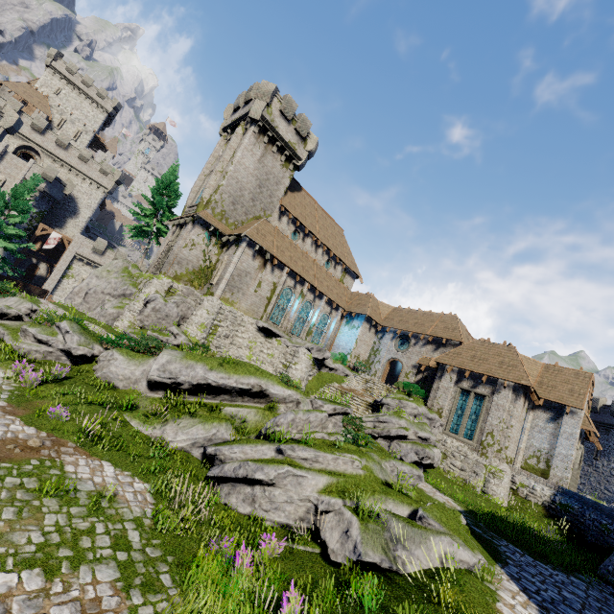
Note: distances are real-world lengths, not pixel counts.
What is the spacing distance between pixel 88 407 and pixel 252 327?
50.6 feet

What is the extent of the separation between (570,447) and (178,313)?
28.9m

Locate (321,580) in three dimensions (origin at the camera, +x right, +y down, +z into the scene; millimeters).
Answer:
(342, 6301, 7062)

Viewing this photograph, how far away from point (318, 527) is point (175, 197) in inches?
1352

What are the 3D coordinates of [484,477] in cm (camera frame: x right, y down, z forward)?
(1176, 1131, 2039)

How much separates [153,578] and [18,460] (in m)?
4.61

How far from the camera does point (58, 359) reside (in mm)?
13984

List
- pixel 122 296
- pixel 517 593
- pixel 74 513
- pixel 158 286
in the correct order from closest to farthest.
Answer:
1. pixel 74 513
2. pixel 517 593
3. pixel 158 286
4. pixel 122 296

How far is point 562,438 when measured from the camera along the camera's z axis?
2114cm

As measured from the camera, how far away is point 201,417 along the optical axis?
1263cm

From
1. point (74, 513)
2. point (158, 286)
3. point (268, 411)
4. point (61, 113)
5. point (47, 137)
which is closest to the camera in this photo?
point (74, 513)

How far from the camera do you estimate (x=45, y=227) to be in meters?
42.1

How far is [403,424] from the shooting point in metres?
18.9

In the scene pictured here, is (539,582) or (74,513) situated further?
(539,582)

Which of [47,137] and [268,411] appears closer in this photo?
[268,411]

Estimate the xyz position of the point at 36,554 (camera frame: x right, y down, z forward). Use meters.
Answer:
(-4.60, 4.23, 5.23)

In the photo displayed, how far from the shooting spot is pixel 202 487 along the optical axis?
9.88 meters

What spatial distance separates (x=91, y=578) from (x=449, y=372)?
24.9 meters

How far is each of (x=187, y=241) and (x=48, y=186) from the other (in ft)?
110

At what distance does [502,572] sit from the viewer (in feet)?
25.9

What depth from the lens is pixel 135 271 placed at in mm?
30688

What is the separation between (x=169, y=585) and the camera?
5.72m

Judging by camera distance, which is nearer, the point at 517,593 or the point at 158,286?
the point at 517,593
